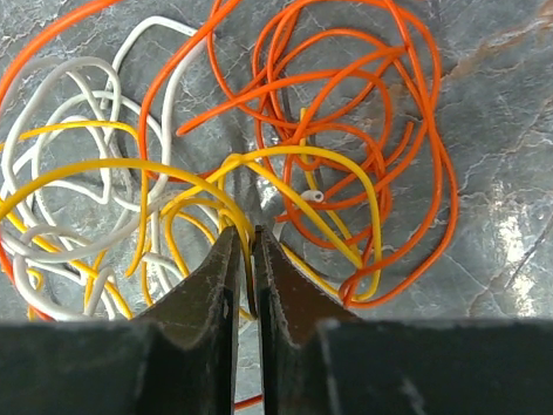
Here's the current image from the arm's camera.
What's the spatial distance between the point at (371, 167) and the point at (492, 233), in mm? 40
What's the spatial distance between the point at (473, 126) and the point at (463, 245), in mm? 36
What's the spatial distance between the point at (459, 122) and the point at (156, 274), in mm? 122
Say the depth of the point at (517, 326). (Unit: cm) 3.6
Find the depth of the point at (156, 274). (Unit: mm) 180
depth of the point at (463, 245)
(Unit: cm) 14.2
